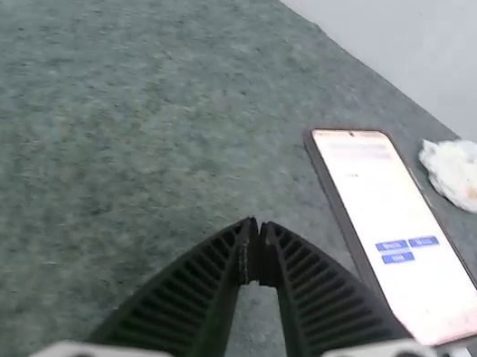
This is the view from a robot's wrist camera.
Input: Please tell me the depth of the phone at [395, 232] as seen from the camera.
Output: 0.261 m
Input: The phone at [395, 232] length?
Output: 0.158 m
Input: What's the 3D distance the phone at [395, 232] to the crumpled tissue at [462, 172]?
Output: 0.100 m
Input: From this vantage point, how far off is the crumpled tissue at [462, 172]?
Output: 0.323 m
